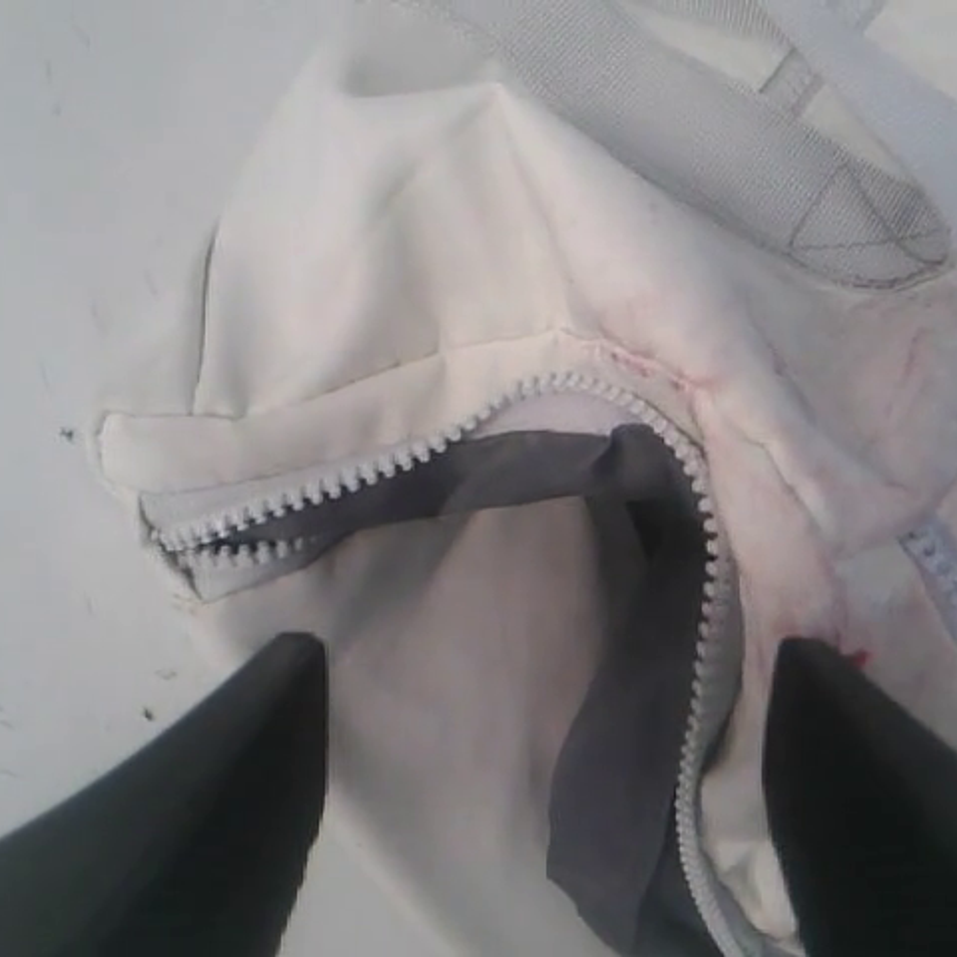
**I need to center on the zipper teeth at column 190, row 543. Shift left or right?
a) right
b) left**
b) left

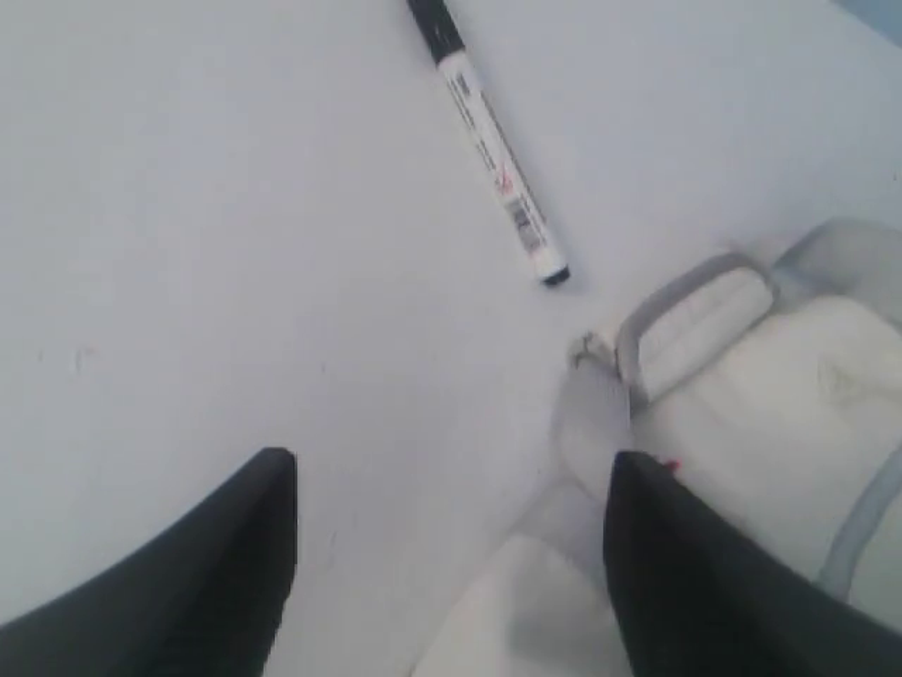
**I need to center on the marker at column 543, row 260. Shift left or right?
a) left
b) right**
b) right

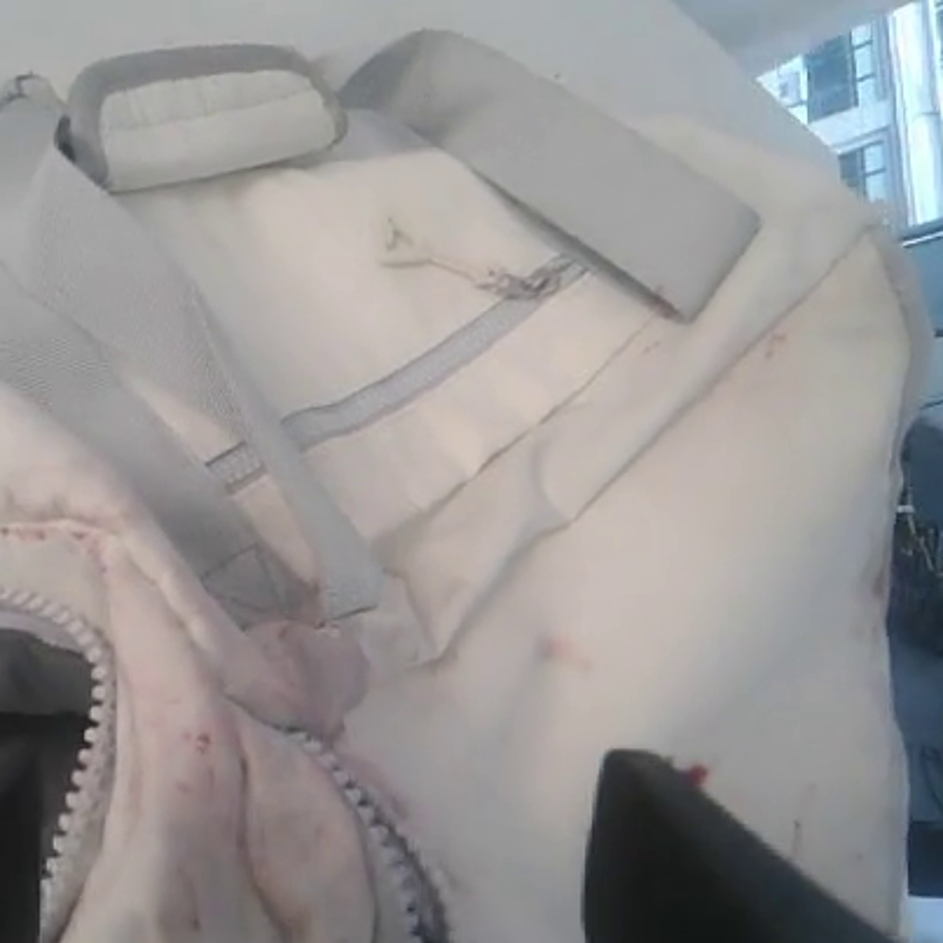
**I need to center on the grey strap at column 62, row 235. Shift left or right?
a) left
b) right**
a) left

